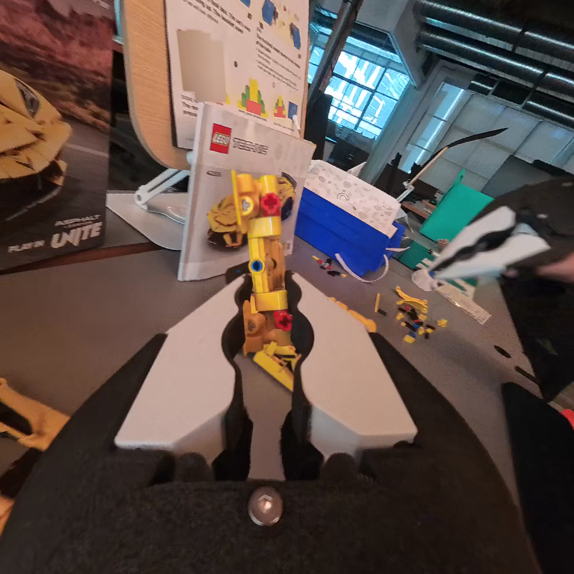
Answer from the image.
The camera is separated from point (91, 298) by 27.4cm.
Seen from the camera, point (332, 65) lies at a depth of 76.6cm.
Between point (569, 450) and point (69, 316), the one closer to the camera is point (69, 316).
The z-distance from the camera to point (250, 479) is 20.0cm.
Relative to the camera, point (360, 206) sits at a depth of 70.9cm.
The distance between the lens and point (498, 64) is 485.8cm.
